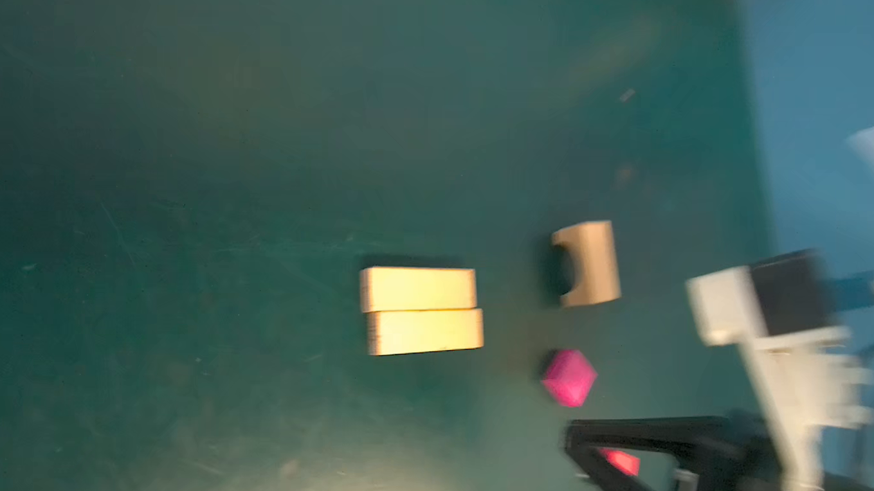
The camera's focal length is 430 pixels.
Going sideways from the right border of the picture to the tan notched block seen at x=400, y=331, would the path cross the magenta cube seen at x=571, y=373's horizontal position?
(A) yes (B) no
A
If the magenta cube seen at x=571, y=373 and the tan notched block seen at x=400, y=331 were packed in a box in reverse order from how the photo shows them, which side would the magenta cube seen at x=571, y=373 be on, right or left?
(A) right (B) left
B
